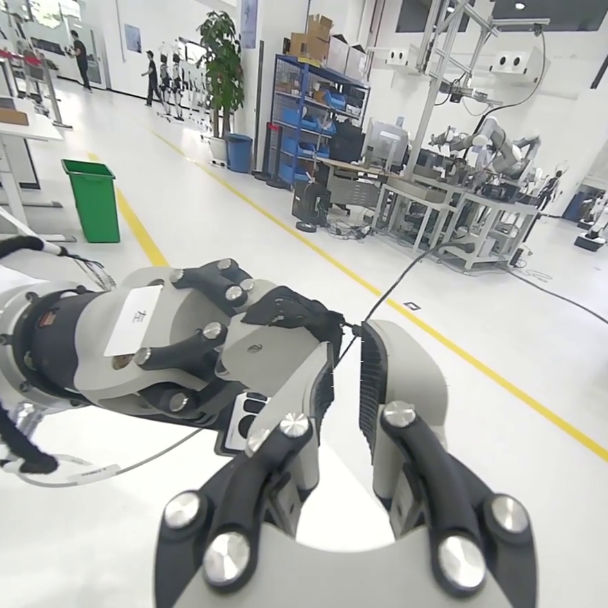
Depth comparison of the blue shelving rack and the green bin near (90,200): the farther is the blue shelving rack.
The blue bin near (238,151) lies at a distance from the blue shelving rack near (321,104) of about 1.53m.
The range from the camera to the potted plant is 4.41m.
